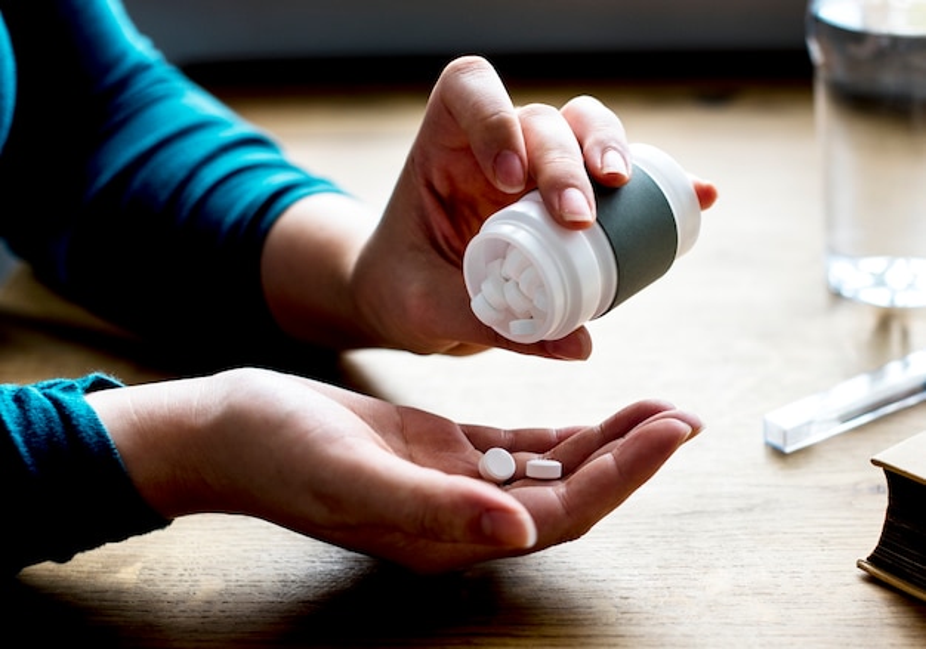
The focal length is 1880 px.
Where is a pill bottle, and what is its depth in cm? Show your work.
Position in the image: (582, 262)
Opposite edges: (472, 306), (694, 194)
Size in pixels = √((694 - 472)² + (306 - 194)²) = 249 px
True size ≈ 7.8 cm
Distance from the camera = focal length × true size / size in pixels = 1880 × 7.8 / 249 = 58.9 cm
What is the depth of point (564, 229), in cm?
57.5
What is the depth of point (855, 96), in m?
0.779
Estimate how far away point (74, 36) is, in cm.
80.0
